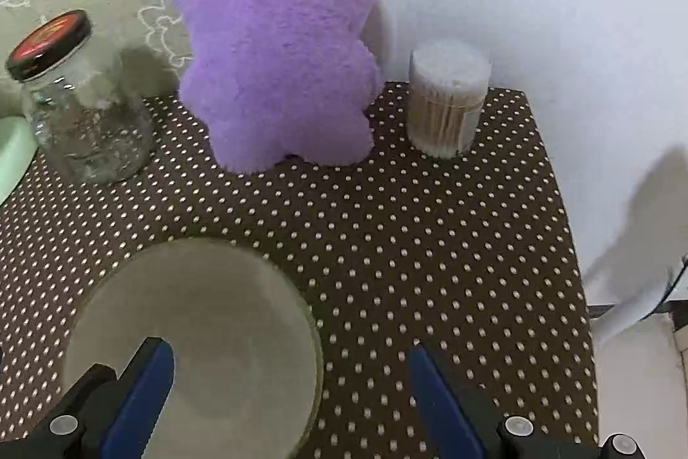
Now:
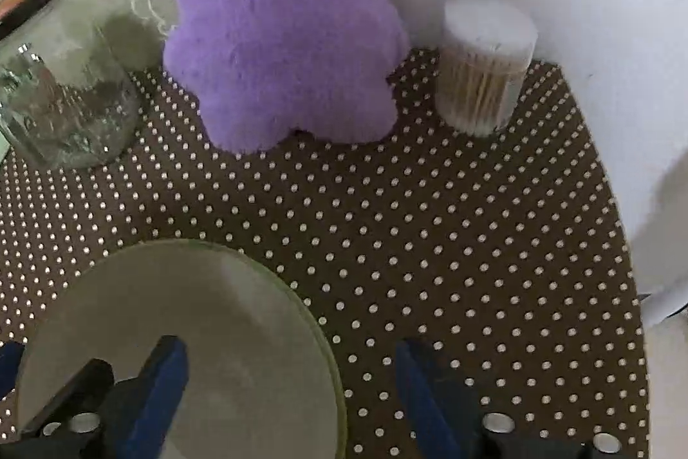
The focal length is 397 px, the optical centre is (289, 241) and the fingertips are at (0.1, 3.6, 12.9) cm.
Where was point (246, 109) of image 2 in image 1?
[248, 137]
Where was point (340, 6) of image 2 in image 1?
[326, 54]
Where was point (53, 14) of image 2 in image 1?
[83, 49]
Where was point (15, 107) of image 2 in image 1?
[50, 128]
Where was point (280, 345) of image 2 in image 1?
[279, 326]
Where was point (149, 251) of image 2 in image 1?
[167, 252]
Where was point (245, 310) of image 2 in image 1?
[251, 300]
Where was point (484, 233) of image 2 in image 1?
[444, 239]
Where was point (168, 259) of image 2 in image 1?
[183, 259]
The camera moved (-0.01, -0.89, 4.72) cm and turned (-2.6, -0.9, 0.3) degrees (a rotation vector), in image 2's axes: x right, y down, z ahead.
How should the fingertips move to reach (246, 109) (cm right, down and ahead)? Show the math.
Match in image 1: (248, 137)
Lens distortion: small
Without the rotation = (248, 137) rotated by (2.6, 0.9, -0.3) degrees = (253, 118)
Shift in y = 118 - 109 = 9 px, too small to triangulate
Depth ≈ 20.5 cm
Right of the camera ≈ -2.3 cm
Down from the camera ≈ -7.1 cm
Offset = (right, down, depth) - fingertips = (-2.3, -7.1, 20.5) - (0.1, 3.6, 12.9) = (-2.4, -10.7, 7.6) cm
If I closed now, would that point be between the fingertips? no
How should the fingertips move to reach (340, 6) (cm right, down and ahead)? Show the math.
Match in image 1: (326, 54)
Lens distortion: too large to triangulate
Depth ≈ 16.2 cm
Right of the camera ≈ 2.4 cm
Down from the camera ≈ -11.0 cm
Offset = (right, down, depth) - fingertips = (2.4, -11.0, 16.2) - (0.1, 3.6, 12.9) = (2.3, -14.6, 3.3) cm
If I closed now, would that point be between the fingertips? no
